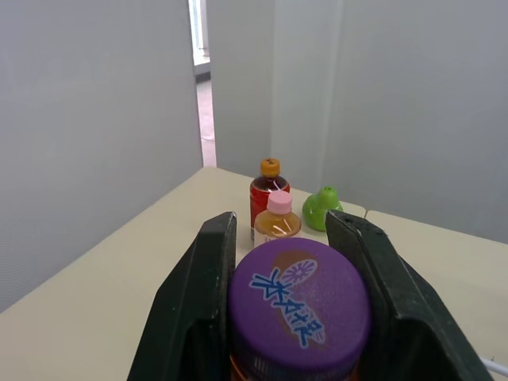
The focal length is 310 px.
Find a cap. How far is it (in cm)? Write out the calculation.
Position in the image: (298, 301)
Endpoints: (228, 309), (369, 309)
Size in pixels = 369 - 228 = 141 px
Real size ≈ 2.9 cm
Distance from the camera = focal length · real size / size in pixels = 310 · 2.9 / 141 = 6.4 cm
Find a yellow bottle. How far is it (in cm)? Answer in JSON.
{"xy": [278, 222], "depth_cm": 41.1}
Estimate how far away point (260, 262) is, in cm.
7.3
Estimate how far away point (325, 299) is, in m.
0.065
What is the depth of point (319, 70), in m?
0.879
